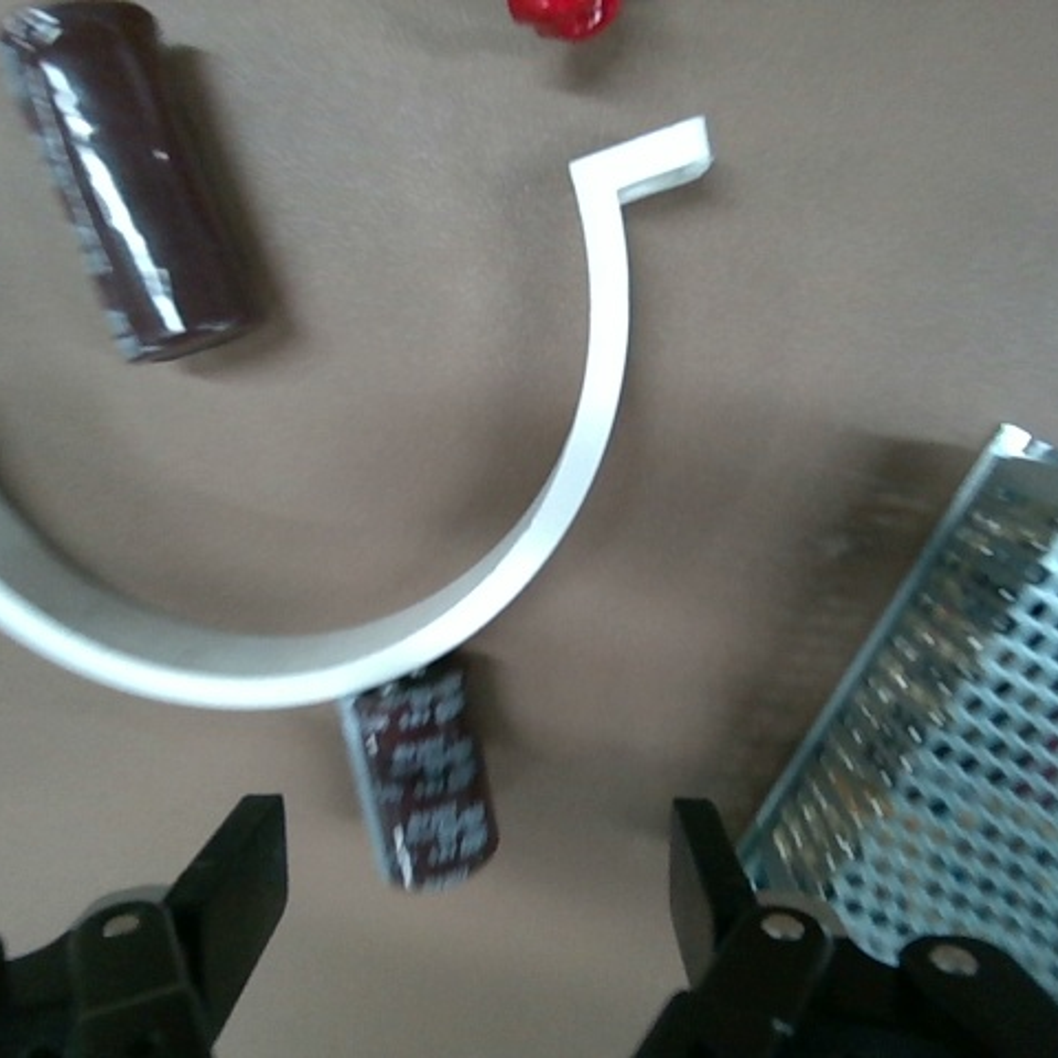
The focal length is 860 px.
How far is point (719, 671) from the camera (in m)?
0.201
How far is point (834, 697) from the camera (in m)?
0.201
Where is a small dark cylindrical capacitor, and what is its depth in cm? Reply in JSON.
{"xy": [419, 779], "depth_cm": 18.6}
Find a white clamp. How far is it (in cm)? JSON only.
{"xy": [258, 642], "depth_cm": 20.2}
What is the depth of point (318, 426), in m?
0.191
